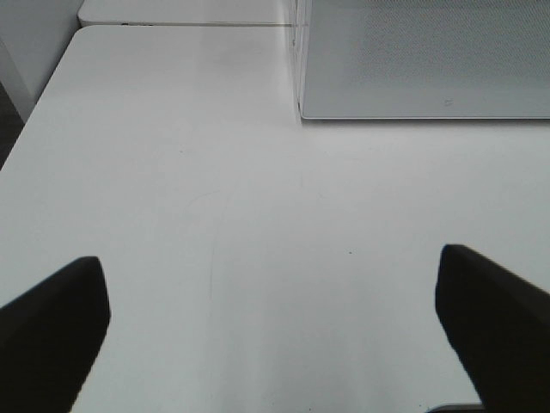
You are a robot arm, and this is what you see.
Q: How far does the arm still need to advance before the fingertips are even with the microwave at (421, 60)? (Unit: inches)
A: ~15.0 in
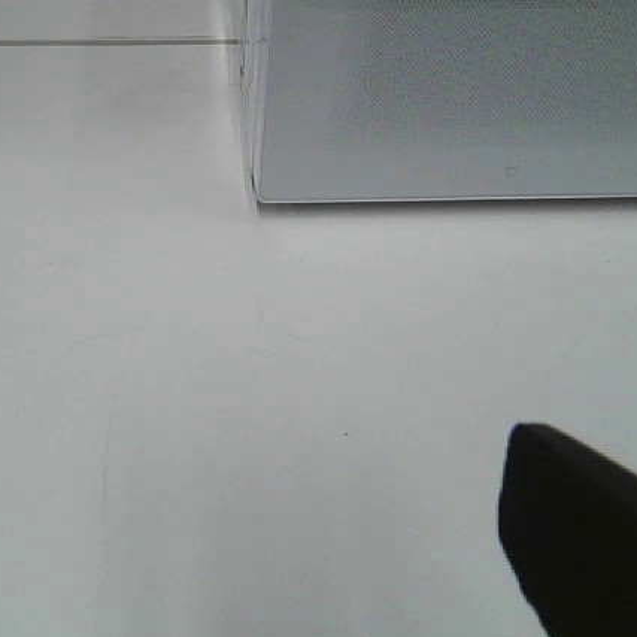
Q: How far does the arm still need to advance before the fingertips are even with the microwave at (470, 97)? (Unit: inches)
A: ~15.0 in
